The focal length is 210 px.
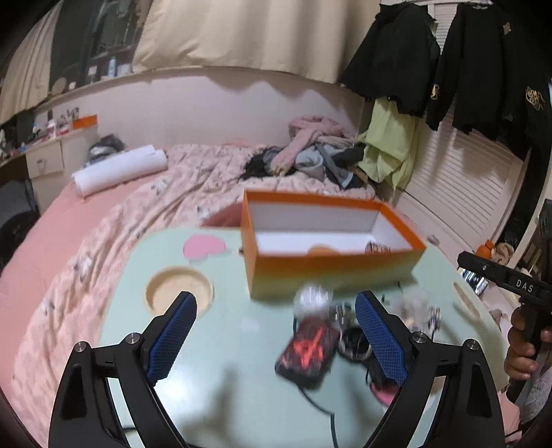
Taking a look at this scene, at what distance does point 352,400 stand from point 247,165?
0.973 metres

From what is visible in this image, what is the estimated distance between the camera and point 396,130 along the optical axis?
2.706 ft

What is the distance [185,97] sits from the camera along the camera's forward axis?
98.6 centimetres

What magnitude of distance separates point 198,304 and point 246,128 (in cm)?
122.6

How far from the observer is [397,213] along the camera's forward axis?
0.966 m

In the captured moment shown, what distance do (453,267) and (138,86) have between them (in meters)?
1.630

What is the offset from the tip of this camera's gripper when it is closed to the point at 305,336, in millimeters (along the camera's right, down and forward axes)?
(25, 53, 34)

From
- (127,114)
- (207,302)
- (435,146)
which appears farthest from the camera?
(127,114)

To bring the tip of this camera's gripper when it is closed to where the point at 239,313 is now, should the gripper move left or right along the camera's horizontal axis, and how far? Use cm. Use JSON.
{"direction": "left", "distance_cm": 3.6}

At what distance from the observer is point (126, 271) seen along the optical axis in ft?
0.689

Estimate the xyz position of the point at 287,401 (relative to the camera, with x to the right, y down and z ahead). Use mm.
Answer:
(10, 138, 134)

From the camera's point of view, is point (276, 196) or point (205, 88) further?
point (205, 88)

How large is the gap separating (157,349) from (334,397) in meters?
0.159

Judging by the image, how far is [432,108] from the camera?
553 mm

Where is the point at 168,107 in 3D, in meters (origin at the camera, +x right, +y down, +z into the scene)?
(-0.642, -0.761, 0.991)

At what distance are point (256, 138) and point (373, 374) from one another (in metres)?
1.329

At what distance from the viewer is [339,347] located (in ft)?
0.563

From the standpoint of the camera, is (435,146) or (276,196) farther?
(435,146)

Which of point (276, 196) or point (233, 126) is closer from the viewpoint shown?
point (276, 196)

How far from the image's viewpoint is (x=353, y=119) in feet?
4.151

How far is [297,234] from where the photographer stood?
32.4 cm

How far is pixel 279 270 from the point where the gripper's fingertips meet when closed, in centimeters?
6.3

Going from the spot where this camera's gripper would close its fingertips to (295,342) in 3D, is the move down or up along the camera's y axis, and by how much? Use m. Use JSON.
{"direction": "down", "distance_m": 0.057}

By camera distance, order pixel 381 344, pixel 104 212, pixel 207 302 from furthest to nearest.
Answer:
1. pixel 104 212
2. pixel 207 302
3. pixel 381 344

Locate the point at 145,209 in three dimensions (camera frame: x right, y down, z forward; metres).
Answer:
(-0.395, -0.073, 0.555)

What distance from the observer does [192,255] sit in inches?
10.12

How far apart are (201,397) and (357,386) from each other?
13.7cm
